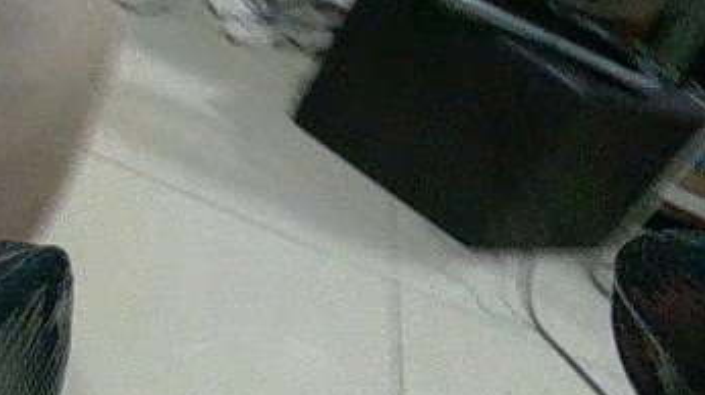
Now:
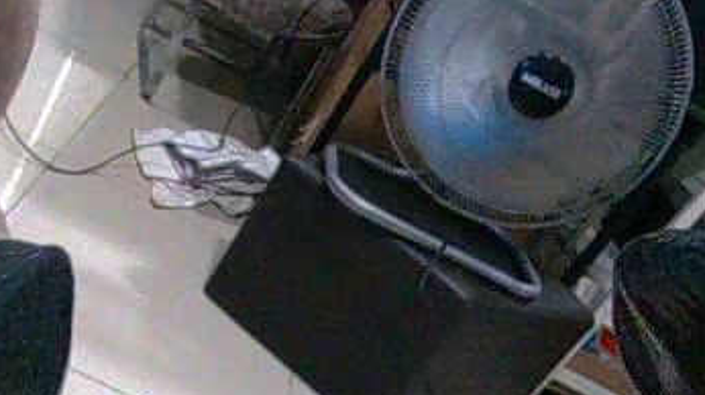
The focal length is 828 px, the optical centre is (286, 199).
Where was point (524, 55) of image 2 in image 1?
out of view
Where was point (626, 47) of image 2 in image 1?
out of view
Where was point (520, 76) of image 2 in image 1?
out of view
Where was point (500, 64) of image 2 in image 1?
out of view
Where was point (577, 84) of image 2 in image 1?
out of view
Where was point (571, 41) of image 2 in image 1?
out of view
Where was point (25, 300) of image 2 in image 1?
on the gripper
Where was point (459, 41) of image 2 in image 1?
out of view
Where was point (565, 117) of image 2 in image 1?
out of view
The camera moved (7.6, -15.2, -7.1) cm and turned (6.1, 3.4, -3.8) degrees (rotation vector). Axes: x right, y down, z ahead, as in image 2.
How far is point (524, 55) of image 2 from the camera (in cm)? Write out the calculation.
Match in image 1: out of view, so can't triangulate
Estimated depth ~ 124.1 cm
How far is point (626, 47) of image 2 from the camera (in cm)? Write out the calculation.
Match in image 1: out of view, so can't triangulate
Estimated depth ~ 123.0 cm
